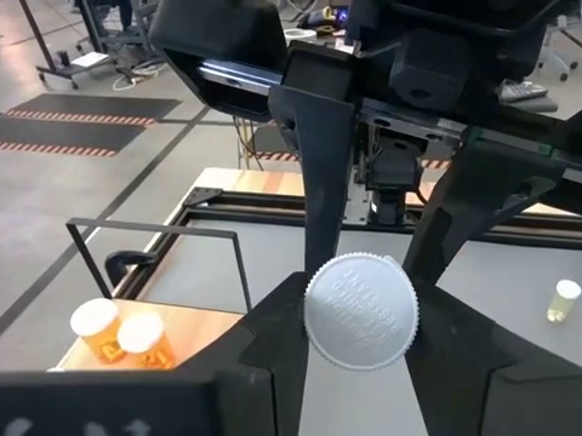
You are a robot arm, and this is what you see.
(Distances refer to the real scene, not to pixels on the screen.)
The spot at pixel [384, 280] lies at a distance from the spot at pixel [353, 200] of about 64.0 centimetres.
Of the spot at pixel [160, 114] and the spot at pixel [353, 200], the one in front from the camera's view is the spot at pixel [353, 200].
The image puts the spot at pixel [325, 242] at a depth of 13.3 centimetres.
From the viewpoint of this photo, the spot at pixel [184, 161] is 255.6 centimetres away.
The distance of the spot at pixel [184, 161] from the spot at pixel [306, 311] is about 258.6 centimetres.
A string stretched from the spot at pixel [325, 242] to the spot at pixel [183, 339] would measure 39.6 centimetres.
